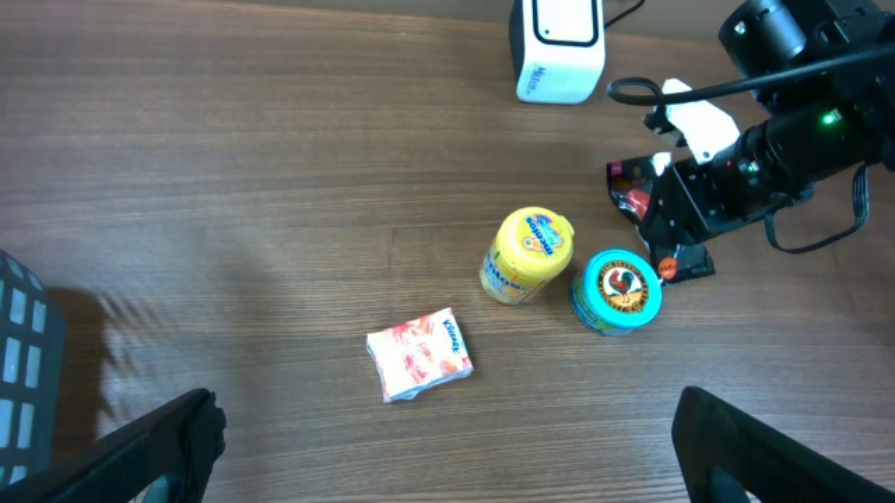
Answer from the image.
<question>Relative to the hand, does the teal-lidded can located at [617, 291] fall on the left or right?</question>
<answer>right</answer>
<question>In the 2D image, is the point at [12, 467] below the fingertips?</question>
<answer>yes</answer>
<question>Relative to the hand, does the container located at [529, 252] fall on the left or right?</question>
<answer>right</answer>
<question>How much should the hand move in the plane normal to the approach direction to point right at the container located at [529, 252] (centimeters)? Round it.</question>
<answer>6 right and 7 down</answer>
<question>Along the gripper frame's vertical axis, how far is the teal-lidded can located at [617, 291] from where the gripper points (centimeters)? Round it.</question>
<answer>13 down</answer>
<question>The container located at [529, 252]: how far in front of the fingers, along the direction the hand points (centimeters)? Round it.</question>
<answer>23</answer>
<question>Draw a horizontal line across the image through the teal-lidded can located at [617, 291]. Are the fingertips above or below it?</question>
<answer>below</answer>
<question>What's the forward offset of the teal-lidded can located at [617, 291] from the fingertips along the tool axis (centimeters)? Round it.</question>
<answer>27</answer>
